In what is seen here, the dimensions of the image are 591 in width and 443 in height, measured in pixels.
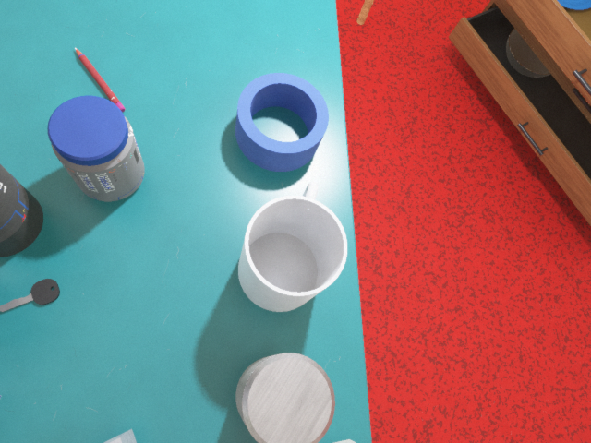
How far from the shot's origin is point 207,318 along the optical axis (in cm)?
45.6

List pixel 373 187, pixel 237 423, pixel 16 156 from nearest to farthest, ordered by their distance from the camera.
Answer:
pixel 237 423
pixel 16 156
pixel 373 187

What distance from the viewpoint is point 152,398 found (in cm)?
42.3

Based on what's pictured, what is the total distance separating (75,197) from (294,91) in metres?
0.27

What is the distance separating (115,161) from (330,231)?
0.689 feet

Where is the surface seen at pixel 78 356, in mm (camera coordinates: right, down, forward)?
(-209, 131, 424)

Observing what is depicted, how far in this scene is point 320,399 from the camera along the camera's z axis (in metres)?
0.34

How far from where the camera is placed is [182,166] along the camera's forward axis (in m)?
0.50

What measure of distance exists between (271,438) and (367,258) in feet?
3.18

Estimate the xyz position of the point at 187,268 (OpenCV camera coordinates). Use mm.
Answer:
(-115, 50, 469)

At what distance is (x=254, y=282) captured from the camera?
0.39 meters

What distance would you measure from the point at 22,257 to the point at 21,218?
5.5 cm

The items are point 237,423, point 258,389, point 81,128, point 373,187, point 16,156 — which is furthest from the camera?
point 373,187

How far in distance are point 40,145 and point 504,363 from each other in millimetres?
1258

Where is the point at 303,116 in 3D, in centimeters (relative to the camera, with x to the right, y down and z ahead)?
(1.0, -13.0, 54.6)

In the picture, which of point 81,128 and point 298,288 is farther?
point 298,288

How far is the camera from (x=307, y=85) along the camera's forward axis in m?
0.51

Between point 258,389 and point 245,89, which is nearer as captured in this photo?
point 258,389

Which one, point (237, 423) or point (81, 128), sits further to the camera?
point (237, 423)

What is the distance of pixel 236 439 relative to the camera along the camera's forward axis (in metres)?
0.42

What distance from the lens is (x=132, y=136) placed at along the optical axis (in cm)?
41.8

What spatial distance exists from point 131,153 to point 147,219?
0.08 metres

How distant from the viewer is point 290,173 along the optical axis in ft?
1.72
